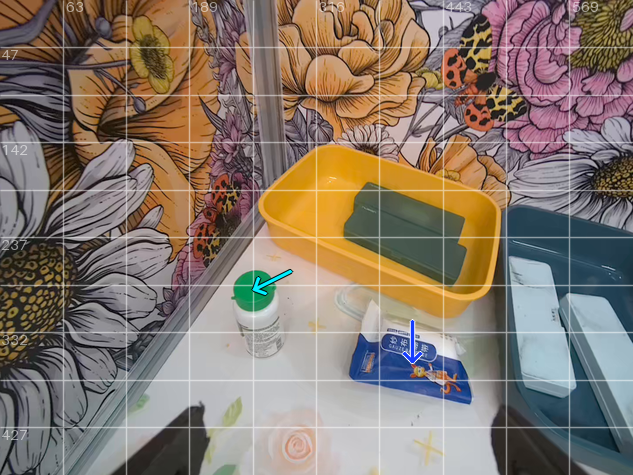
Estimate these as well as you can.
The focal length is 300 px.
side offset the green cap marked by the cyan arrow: Left 9.7 centimeters.
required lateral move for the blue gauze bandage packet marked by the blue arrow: Right.
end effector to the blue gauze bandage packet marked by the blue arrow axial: 19.2 centimeters.
